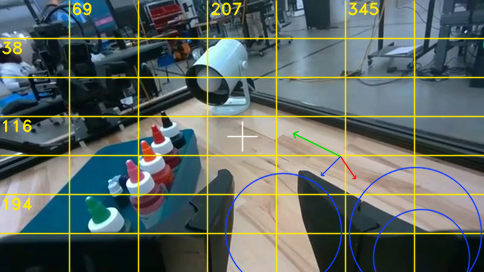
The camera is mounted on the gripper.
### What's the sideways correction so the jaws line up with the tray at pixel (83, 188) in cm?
left: 25.9 centimetres

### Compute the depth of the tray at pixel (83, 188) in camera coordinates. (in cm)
37.8 centimetres

